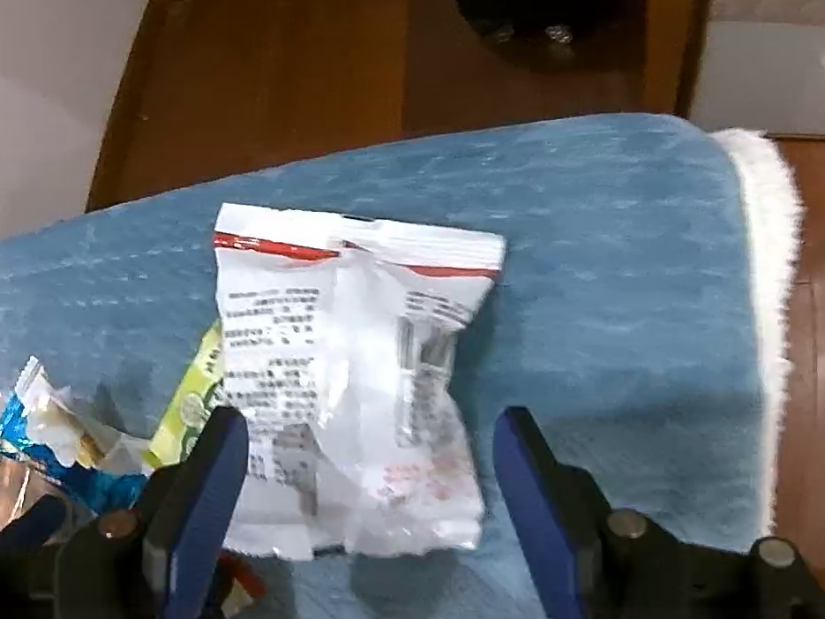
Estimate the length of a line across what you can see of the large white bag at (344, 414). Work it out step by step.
Physical size ~ 10.0 cm
Edge pixels: (333, 550), (361, 220)
Size in the image = sqrt((361 - 333)**2 + (550 - 220)**2) = 331 px
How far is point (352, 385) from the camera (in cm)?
13.4
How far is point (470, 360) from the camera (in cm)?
16.9
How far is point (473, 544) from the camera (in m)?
0.155
